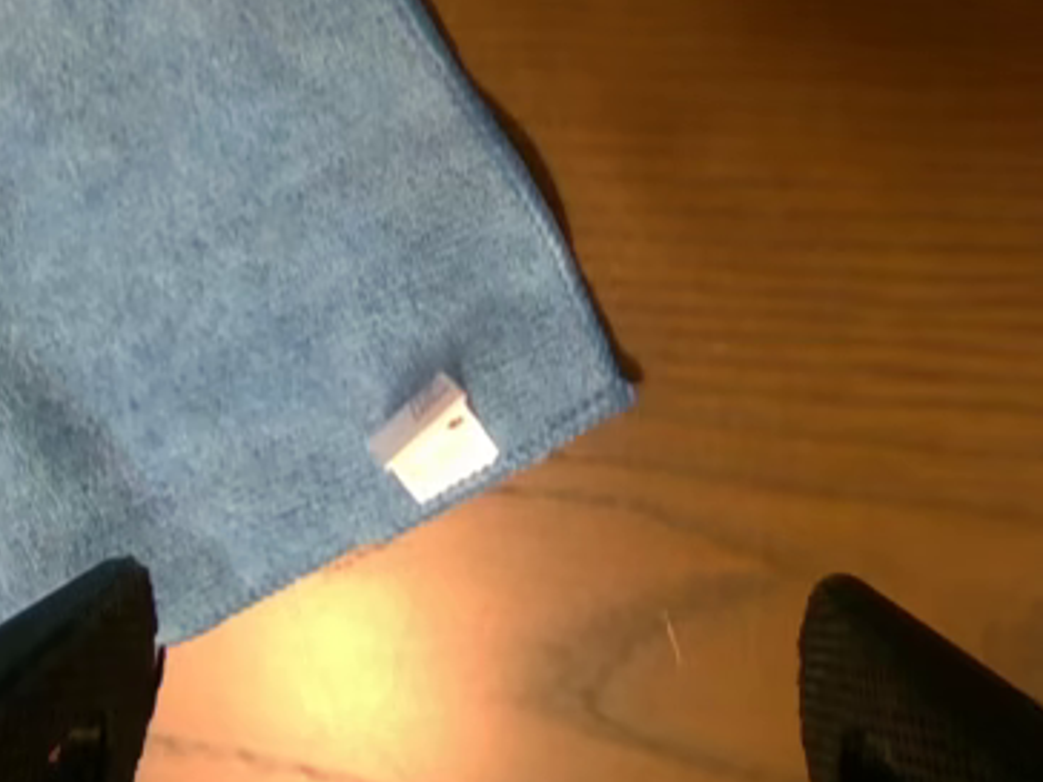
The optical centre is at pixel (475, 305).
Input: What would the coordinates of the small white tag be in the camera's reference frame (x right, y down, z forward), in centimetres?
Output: (-0.8, 3.1, 20.2)
